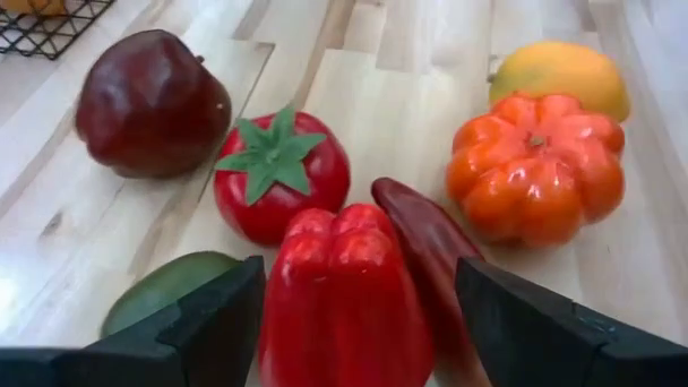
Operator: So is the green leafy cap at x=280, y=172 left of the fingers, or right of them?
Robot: Left
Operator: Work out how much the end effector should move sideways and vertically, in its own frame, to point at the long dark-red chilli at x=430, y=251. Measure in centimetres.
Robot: Right: 3.6 centimetres; down: 2.2 centimetres
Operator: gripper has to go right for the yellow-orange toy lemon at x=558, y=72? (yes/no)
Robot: Yes
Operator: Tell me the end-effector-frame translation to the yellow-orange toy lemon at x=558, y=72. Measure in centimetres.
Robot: Right: 11.8 centimetres; up: 5.7 centimetres; forward: 12.1 centimetres
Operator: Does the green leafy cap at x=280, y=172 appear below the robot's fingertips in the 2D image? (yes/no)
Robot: No
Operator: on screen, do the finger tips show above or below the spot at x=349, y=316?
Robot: Above
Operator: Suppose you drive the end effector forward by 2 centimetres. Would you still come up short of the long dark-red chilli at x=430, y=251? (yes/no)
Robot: Yes
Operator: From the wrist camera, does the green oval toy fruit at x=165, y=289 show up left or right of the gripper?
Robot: Left
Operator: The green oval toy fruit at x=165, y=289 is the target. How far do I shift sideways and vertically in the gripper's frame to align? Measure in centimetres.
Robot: Left: 7.8 centimetres; down: 2.8 centimetres
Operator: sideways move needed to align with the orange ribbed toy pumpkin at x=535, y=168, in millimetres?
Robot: Right: 81 millimetres
